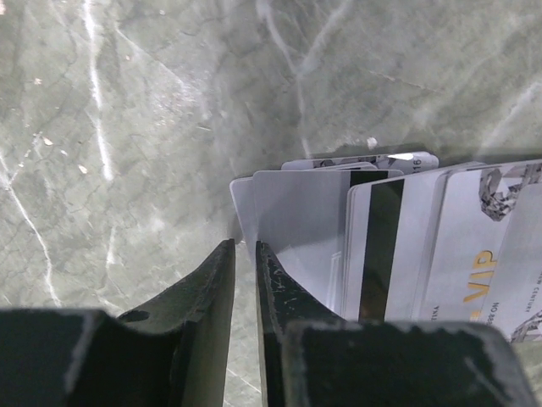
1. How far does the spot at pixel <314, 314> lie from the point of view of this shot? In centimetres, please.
7.8 cm
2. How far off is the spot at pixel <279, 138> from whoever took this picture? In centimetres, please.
13.4 cm
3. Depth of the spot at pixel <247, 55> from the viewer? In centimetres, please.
12.0 cm
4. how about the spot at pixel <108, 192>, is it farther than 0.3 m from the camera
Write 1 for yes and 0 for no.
0
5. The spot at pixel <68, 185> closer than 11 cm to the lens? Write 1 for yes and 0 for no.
0
